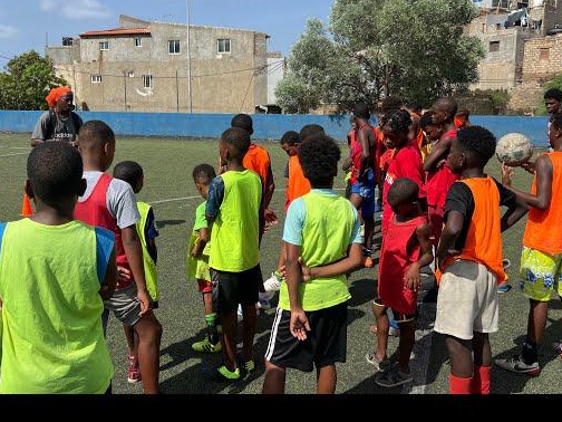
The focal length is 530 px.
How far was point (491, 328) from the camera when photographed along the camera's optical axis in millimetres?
3486

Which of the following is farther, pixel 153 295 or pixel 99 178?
pixel 153 295

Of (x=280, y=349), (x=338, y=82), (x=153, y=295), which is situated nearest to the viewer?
(x=280, y=349)

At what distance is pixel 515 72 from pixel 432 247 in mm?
40415

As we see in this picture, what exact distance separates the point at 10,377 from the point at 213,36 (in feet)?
146

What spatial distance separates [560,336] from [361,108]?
354 centimetres

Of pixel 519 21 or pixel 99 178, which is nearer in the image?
pixel 99 178

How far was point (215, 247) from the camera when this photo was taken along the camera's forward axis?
157 inches

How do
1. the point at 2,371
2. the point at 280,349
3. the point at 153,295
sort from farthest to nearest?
the point at 153,295 → the point at 280,349 → the point at 2,371

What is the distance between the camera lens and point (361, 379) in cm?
421

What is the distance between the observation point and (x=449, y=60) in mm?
28745

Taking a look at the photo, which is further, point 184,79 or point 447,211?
point 184,79

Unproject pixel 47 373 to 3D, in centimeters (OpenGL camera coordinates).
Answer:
(-101, -70, -231)

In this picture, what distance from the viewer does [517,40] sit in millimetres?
39159

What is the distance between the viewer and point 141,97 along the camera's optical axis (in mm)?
46960

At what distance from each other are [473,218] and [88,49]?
2041 inches

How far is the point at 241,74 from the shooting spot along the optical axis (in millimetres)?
43423

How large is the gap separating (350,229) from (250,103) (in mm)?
41310

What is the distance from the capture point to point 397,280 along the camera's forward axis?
4.01 meters

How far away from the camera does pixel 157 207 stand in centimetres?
1072

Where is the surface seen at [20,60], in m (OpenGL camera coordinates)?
(-22.34, 12.86, -44.79)

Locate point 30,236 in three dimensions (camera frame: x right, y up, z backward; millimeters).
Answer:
(-1033, -103, -2179)

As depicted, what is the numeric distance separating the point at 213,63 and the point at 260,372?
4248cm
